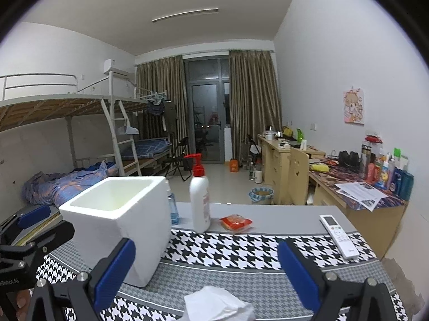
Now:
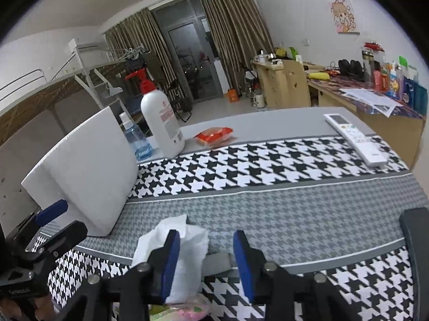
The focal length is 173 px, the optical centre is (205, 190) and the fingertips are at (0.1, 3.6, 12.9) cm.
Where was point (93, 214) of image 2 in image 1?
[140, 268]
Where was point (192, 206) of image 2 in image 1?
[223, 278]
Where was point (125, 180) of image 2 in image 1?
[163, 243]
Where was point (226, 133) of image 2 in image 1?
[247, 223]
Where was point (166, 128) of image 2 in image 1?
[204, 210]
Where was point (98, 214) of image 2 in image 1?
[144, 268]
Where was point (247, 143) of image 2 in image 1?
[261, 234]
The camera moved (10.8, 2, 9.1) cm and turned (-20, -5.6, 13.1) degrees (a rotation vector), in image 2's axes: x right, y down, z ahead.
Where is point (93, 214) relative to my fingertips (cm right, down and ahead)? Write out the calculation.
In image 1: (140, 268)
Lens distortion: too large to triangulate
Estimated depth ≈ 21.9 cm
Right of the camera ≈ -16.9 cm
Down from the camera ≈ 3.6 cm
From the fingertips = (right, down, depth) - fingertips = (-16.9, 3.6, 21.9) - (0.1, 3.6, 12.9) = (-17.0, 0.0, 9.0) cm
Would closing now pinch that exact spot? no
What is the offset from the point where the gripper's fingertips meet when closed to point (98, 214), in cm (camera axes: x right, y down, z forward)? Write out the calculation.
In image 1: (144, 268)
Lens distortion: too large to triangulate
Estimated depth ≈ 22.9 cm
Right of the camera ≈ -16.6 cm
Down from the camera ≈ 3.6 cm
From the fingertips = (right, down, depth) - fingertips = (-16.6, 3.6, 22.9) - (0.1, 3.6, 12.9) = (-16.7, 0.0, 10.0) cm
Would closing now pinch that exact spot? no
